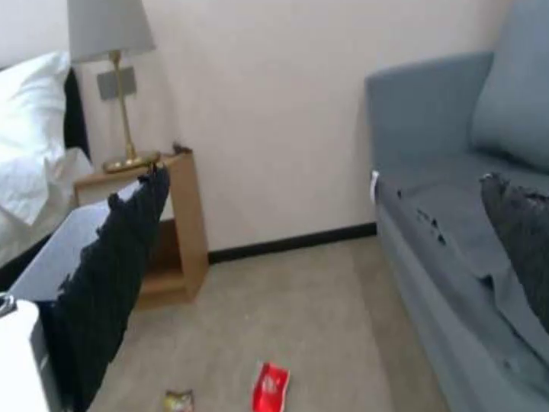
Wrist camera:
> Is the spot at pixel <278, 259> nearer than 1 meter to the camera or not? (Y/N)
N
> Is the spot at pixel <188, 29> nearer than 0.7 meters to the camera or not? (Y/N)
N
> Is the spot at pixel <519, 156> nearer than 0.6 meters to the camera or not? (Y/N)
N
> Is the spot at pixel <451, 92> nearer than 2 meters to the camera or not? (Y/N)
Y
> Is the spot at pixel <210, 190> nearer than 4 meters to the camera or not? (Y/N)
Y
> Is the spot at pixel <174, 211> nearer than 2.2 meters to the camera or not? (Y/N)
Y
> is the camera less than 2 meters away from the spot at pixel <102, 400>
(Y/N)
Y
